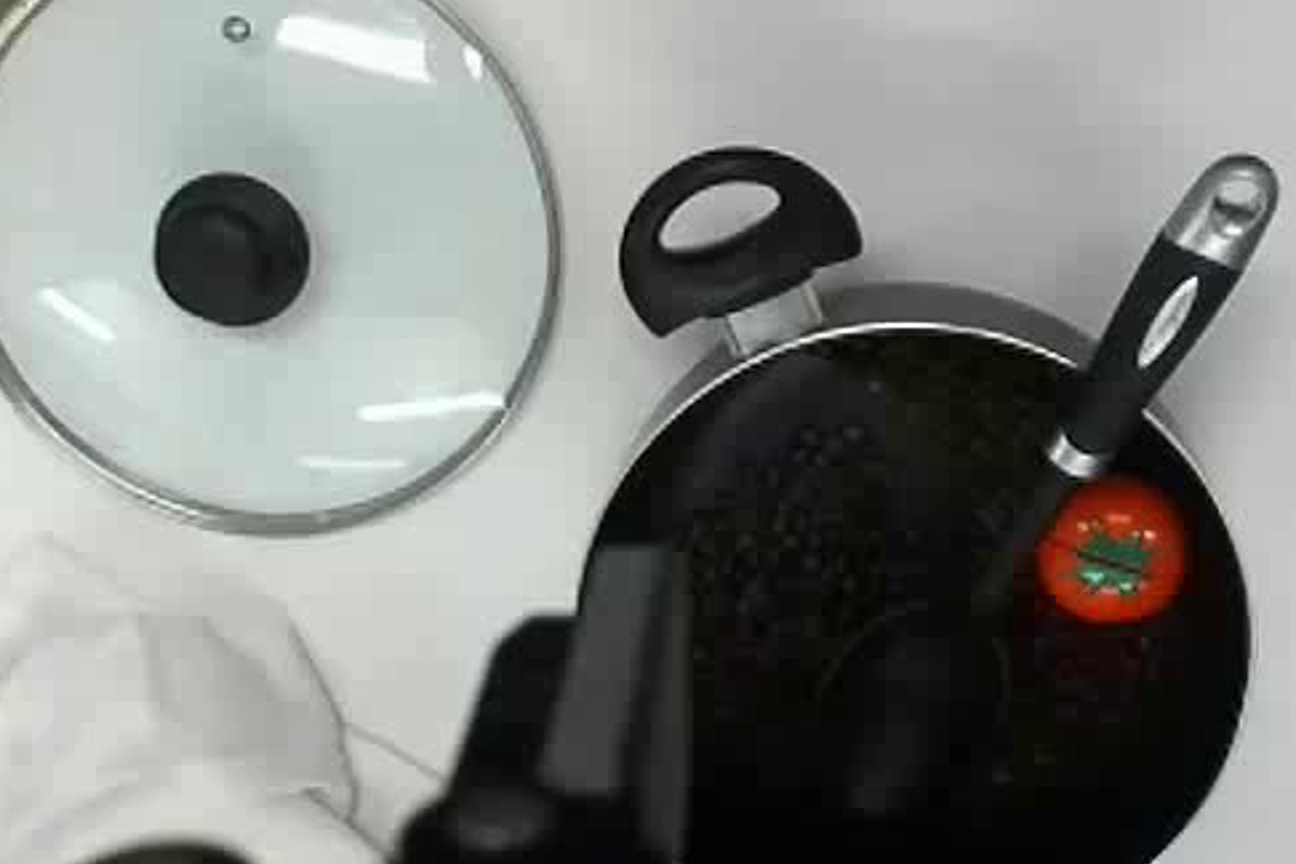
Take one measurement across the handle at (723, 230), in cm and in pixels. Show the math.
Real size ≈ 8.0 cm
Opposite edges: (619, 270), (833, 188)
Size in the image = √((833 - 619)² + (270 - 188)²) = 229 px
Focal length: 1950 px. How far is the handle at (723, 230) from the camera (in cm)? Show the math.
Distance from the camera = focal length × real size / size in the image = 1950 × 8.0 / 229 = 68.1 cm
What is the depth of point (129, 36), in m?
0.762
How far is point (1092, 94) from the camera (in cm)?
75.8
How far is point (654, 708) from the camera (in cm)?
13.0
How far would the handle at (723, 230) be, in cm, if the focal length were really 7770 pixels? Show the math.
Distance from the camera = focal length × real size / size in the image = 7770 × 8.0 / 229 = 271.4 cm
